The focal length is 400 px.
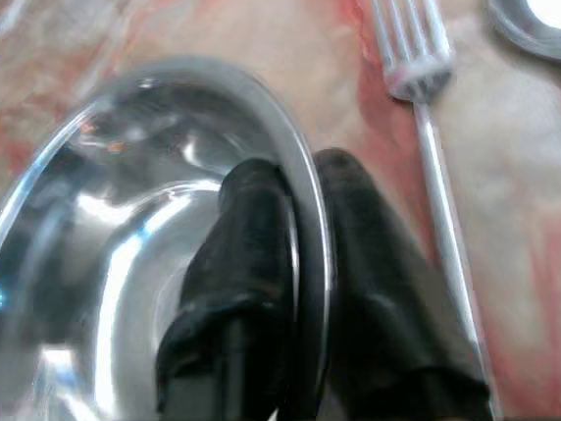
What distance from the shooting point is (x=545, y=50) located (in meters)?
0.104

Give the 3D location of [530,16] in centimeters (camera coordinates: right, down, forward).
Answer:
(6.9, -5.4, 10.9)

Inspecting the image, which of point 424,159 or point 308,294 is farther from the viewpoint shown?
point 424,159

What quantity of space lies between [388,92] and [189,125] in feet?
0.222

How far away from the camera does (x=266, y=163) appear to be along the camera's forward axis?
80mm

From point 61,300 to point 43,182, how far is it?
47 millimetres

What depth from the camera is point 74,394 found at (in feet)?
0.470

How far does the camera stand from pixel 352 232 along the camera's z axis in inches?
2.45

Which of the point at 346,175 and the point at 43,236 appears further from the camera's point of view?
the point at 43,236

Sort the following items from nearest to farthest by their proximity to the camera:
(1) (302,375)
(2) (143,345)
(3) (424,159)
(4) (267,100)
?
(1) (302,375) < (4) (267,100) < (3) (424,159) < (2) (143,345)

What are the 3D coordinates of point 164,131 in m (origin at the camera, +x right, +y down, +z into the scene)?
(-0.040, -0.028, 0.137)

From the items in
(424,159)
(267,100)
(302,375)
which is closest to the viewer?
(302,375)

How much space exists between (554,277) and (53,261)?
166 millimetres

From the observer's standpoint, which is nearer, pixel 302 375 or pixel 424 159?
pixel 302 375

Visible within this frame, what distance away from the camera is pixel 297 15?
179 millimetres

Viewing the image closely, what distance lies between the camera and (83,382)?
146 millimetres

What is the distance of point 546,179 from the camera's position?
3.97 inches

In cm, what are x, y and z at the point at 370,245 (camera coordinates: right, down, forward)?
(1.3, 0.5, 5.9)

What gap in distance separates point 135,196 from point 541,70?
143 millimetres

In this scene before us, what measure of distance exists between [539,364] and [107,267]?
14.6 centimetres

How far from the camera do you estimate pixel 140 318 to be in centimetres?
14.9

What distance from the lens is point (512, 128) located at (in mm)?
110

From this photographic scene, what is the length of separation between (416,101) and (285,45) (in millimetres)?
75
